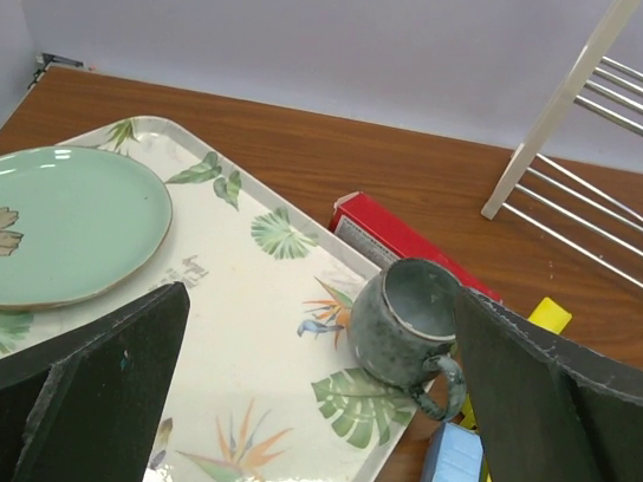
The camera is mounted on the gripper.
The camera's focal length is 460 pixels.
Identify whether the red box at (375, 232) is left or right of the gripper in the image. Use a full sentence. Answer: With respect to the fingers, the red box is located on the right.
Compute the distance along the gripper's forward axis from the finger tips to the leaf-patterned tray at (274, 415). Use a full sentence. Answer: Looking down the gripper's axis, the fingertips are behind the leaf-patterned tray by 1.8 inches.
I'm aiming for the grey mug: left or right from here? Use a full sentence. Answer: For alignment with the grey mug, the direction of travel is right.
